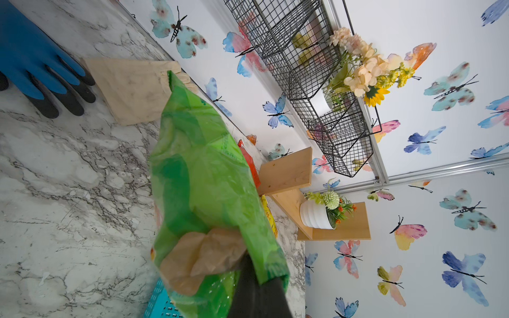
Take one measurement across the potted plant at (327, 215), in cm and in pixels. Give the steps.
Actual size ≈ 14.1 cm
Edge pixels: (326, 229), (330, 190)
Size in pixels = √((330 - 326)² + (229 - 190)²) = 39 px
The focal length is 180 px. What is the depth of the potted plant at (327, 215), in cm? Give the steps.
Distance = focal length · actual size / size in pixels = 180 · 14.1 / 39 = 65.1 cm
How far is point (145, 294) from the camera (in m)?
0.332
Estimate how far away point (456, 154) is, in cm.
67.8
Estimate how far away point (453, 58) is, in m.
0.433
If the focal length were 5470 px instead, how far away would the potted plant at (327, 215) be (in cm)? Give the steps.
Distance = focal length · actual size / size in pixels = 5470 · 14.1 / 39 = 1977.6 cm
